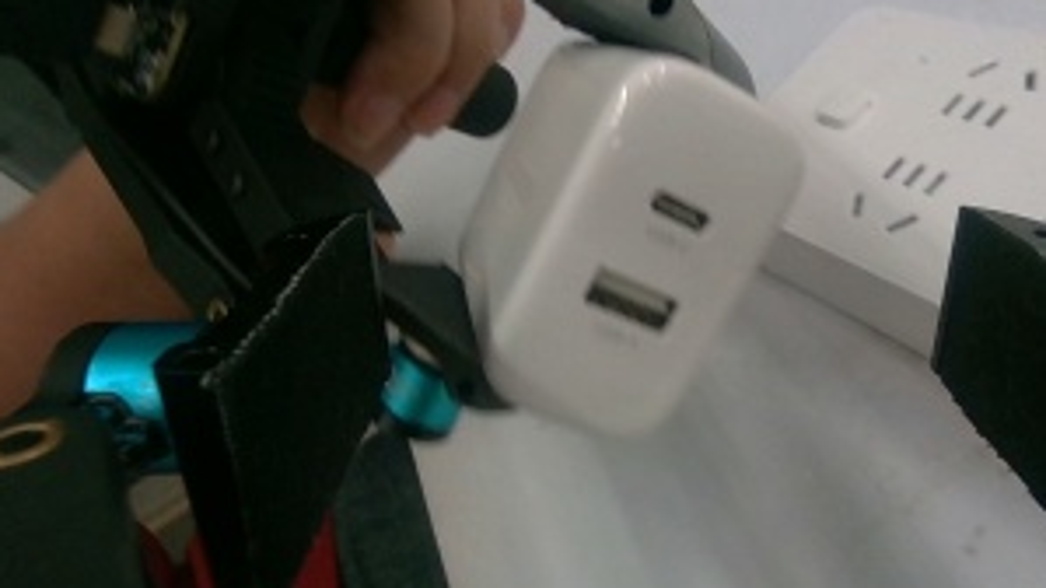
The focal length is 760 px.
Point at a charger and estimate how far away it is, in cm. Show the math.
Location: (645, 176)
Endpoints: (530, 407), (699, 69)
Apparent size = √((699 − 530)² + (407 − 69)²) = 378 px
Actual size ≈ 5.0 cm
Depth = focal length × actual size ÷ apparent size = 760 × 5.0 ÷ 378 = 10.1 cm
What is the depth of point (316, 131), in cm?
18.1
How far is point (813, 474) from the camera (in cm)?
19.3
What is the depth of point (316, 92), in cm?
17.7
